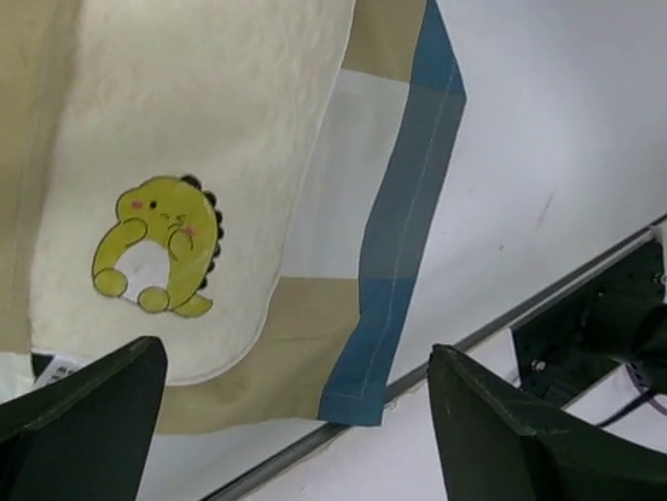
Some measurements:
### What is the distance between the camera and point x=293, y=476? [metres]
0.406 metres.

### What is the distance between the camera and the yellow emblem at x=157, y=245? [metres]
0.230 metres.

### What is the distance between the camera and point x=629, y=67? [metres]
0.497 metres.

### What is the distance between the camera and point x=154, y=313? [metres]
0.234 metres.

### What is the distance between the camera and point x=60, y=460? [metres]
0.088 metres.

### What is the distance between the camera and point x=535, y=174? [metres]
0.470 metres.

